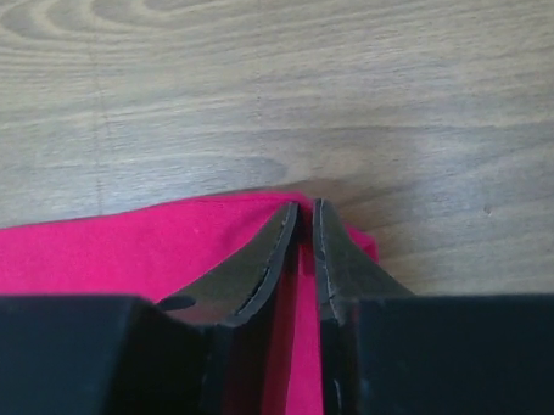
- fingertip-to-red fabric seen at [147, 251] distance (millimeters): 73
